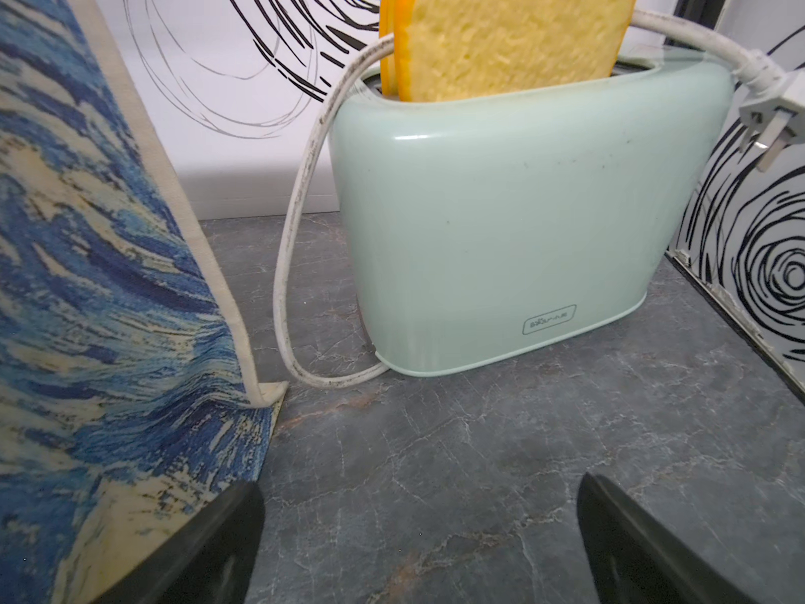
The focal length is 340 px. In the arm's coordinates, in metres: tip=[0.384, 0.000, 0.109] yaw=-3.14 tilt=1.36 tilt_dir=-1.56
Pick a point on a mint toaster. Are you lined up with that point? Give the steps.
Mint toaster: pixel (495, 236)
Spot straight below the gripper: (433, 596)
Gap right in the image ≈ 0.038 m
Gap up in the image ≈ 0.110 m
Image right, in the arm's axes = (cos(yaw), sin(yaw)) = (cos(-3.14), sin(-3.14)) = (-1.000, -0.002)
Image up, in the arm's axes = (-sin(yaw), cos(yaw)) = (0.002, -1.000)
Move = gap right * image right + gap up * image up = 0.038 * (-1.000, -0.002) + 0.110 * (0.002, -1.000) = (-0.038, -0.110) m
Target = tip + move = (0.384, 0.000) + (-0.038, -0.110) = (0.346, -0.110) m
Distance to move = sqrt((-0.038)^2 + (-0.110)^2) = 0.116 m
Lined up (within 0.02 m)? 0.116 >= 0.02, so no
